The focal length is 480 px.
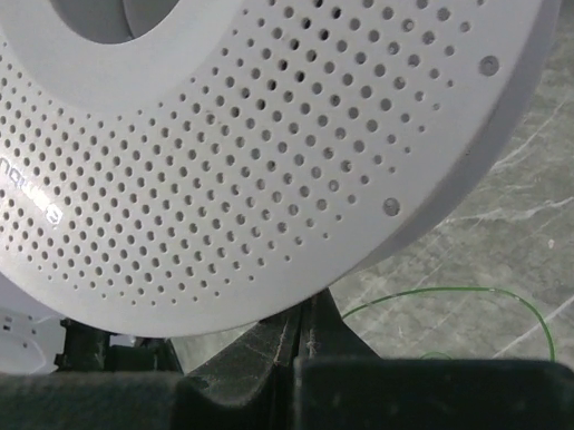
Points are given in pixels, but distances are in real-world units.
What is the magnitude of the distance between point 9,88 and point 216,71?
67 millimetres

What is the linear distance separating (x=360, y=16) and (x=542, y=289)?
0.756ft

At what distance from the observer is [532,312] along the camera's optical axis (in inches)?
10.45

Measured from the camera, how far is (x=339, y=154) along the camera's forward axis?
0.316 feet

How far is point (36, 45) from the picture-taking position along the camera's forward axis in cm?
13.3

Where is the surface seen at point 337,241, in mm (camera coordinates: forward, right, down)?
(96, 10, 5)

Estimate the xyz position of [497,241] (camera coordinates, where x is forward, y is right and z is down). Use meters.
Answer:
(0.297, 0.134, 0.017)

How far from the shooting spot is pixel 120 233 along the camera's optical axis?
0.123 m

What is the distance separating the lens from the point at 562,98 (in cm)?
28.8

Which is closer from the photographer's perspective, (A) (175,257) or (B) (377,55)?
(B) (377,55)

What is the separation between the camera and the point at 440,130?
3.53 inches

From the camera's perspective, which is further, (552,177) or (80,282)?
(552,177)

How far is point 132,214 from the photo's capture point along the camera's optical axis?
0.394ft

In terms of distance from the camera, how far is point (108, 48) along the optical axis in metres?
0.123

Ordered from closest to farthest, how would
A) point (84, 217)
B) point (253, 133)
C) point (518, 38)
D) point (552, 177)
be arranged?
point (518, 38) < point (253, 133) < point (84, 217) < point (552, 177)

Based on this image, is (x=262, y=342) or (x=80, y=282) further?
(x=80, y=282)

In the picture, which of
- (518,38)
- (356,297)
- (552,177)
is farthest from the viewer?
(356,297)

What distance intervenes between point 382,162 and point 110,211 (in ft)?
0.227

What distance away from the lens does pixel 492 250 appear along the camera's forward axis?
0.983 ft

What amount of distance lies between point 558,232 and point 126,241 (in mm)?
244

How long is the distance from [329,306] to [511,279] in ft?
0.684

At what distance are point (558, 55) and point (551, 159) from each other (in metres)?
0.072

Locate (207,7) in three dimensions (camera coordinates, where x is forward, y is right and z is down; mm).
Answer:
(107, -17, -45)
